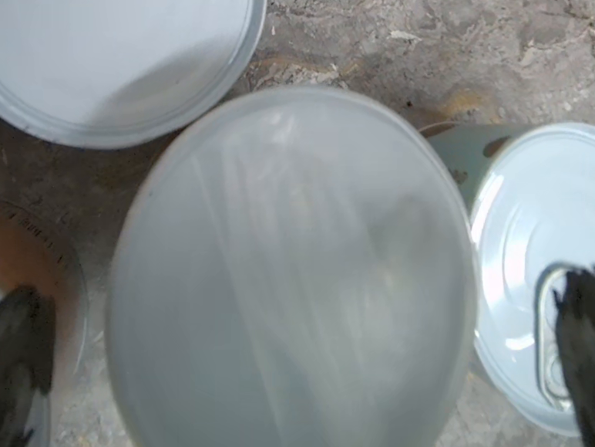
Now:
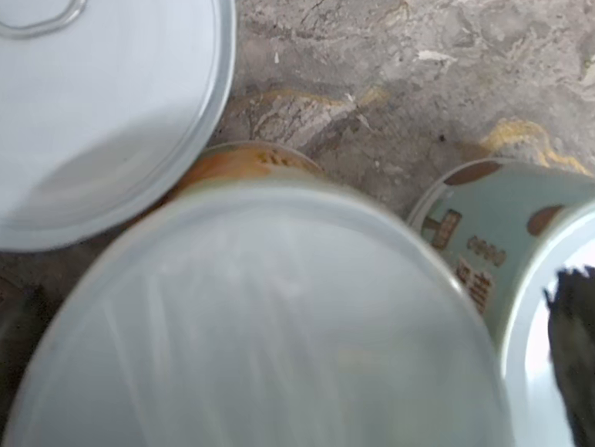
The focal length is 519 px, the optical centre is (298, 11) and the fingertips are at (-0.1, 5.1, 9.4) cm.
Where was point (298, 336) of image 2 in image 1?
[334, 192]
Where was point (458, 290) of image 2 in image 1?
[443, 172]
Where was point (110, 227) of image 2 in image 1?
[167, 133]
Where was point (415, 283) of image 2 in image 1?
[415, 162]
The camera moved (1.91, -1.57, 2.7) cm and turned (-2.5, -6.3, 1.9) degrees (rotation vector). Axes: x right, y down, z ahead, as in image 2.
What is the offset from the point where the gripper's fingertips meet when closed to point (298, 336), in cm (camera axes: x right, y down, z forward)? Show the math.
In image 1: (334, 192)
Lens distortion: small
Without the rotation = (334, 192) rotated by (2.5, 6.3, -1.9) degrees = (397, 167)
Shift in y = 167 - 336 = -169 px
Pixels from centre = 167 - 11 = 156 px
Depth = (focal length × move down - pixels from centre × move ahead) / shift = (519 × (-1.57) - 156 × 2.7) / (-169) = (-814.83 - 421.2) / (-169) = -1236.03 / (-169) = 7.3 cm
Right of the camera ≈ 0.0 cm
Down from the camera ≈ 4.3 cm
Offset = (right, down, depth) - fingertips = (0.0, 4.3, 7.3) - (-0.1, 5.1, 9.4) = (0.1, -0.8, -2.1) cm
Would closing now pinch that exact spot? maybe
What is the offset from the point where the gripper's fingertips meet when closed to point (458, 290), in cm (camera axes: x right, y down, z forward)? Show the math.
In image 1: (443, 172)
Lens distortion: small
Without the rotation = (443, 172) rotated by (2.5, 6.3, -1.9) degrees = (510, 147)
Shift in y = 147 - 290 = -143 px
Pixels from centre = 147 - 11 = 136 px
Depth = (focal length × move down - pixels from centre × move ahead) / shift = (519 × (-1.57) - 136 × 2.7) / (-143) = (-814.83 - 367.2) / (-143) = -1182.03 / (-143) = 8.3 cm
Right of the camera ≈ 2.6 cm
Down from the camera ≈ 4.1 cm
Offset = (right, down, depth) - fingertips = (2.6, 4.1, 8.3) - (-0.1, 5.1, 9.4) = (2.7, -1.0, -1.1) cm
Would closing now pinch that exact spot? maybe
